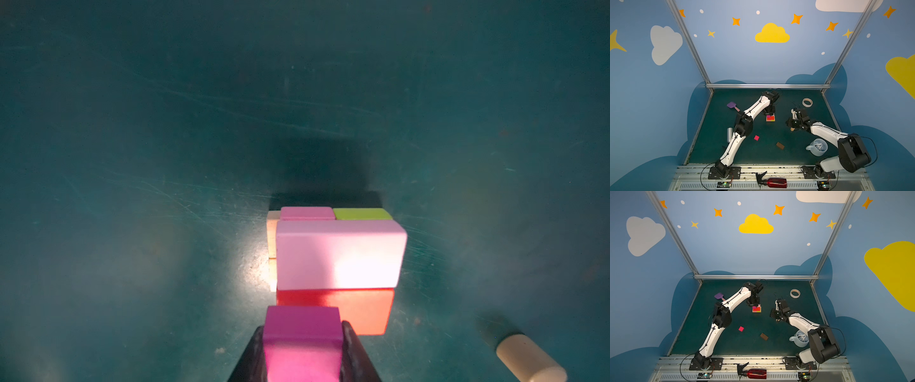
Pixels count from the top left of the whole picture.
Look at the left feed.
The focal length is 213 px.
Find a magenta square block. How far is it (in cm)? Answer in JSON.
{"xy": [302, 347], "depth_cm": 7.9}
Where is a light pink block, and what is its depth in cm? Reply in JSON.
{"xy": [341, 255], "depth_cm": 10.0}
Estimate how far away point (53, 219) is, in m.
0.135
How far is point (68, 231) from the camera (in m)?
0.139
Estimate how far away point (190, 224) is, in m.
0.140
